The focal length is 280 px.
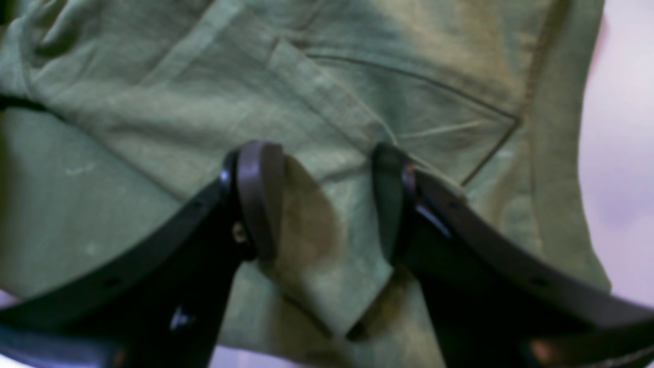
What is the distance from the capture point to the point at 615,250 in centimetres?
10.9

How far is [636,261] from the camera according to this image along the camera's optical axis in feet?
0.356

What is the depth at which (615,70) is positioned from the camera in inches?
4.42

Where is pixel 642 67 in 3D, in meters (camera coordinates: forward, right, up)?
(0.111, 0.128, 0.047)

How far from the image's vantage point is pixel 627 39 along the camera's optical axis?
112mm

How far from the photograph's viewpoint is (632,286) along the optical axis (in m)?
0.109

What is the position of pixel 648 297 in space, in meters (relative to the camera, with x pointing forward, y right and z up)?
(0.108, 0.127, -0.045)

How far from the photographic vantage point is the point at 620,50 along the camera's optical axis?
112 mm

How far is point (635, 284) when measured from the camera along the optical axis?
0.357 feet

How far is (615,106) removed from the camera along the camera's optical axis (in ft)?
0.371

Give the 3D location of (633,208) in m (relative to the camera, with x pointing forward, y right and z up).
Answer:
(0.110, 0.122, -0.010)

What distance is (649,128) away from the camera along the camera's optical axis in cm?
11.0
